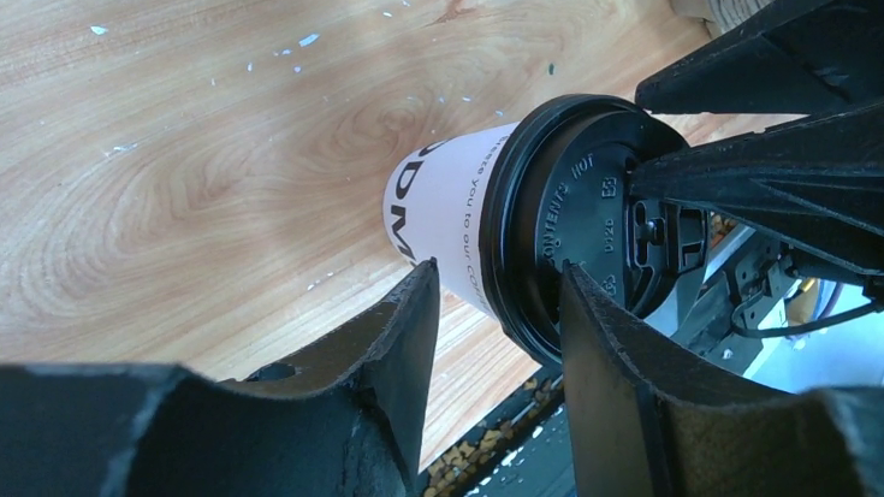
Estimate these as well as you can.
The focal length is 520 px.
Question: Is the black lid seen at [562, 213] on the gripper's line, within 10 mm?
(A) Yes (B) No
Answer: B

Question: In gripper-forward terms, how far away is the black lid seen at [562, 213] from the tips in millimetres? No need to be exact.
Answer: 11 mm.

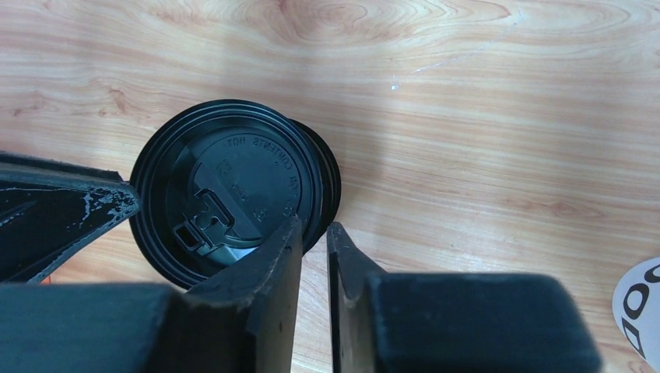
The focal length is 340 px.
Question: In gripper-forward terms, how far away is the black lid seen at [236, 170] from the tips?
(A) 114 mm (B) 59 mm (C) 30 mm
Answer: C

